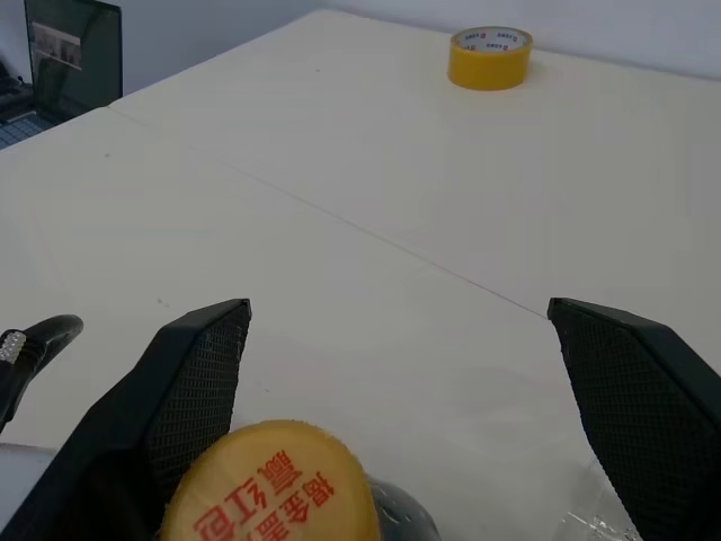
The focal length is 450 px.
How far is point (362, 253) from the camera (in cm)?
31.8
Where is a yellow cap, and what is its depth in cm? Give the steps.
Pixel: (276, 479)
Opposite edges: (181, 480), (365, 480)
Size in pixels = 365 − 181 = 184 px
Actual size ≈ 2.7 cm
Depth = focal length × actual size ÷ size in pixels = 450 × 2.7 ÷ 184 = 6.6 cm
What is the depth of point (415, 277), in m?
0.297
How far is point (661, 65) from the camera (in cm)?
48.1
